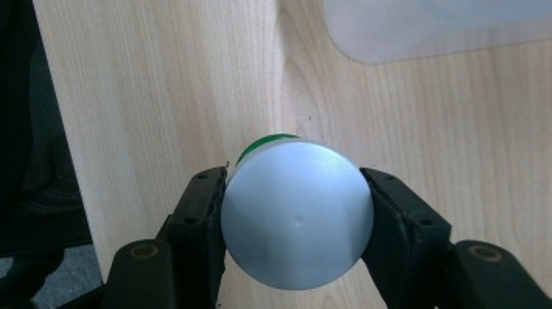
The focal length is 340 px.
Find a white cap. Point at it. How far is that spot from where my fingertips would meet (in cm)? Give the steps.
Where the fingertips would meet: at (288, 191), depth ≈ 11.2 cm
White cap: at (297, 199), depth ≈ 8.3 cm
Ahead = object depth - fingertip depth = 8.3 - 11.2 = -2.9 cm
Right of the fingertips ≈ 0.0 cm
Down from the fingertips ≈ 0.0 cm
Straight-line distance = √(ahead² + right² + down²) = √((-2.9)² + 0.0² + 0.0²) = 2.9 cm
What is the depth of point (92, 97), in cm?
19.2
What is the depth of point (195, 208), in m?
0.077
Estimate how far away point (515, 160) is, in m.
0.213
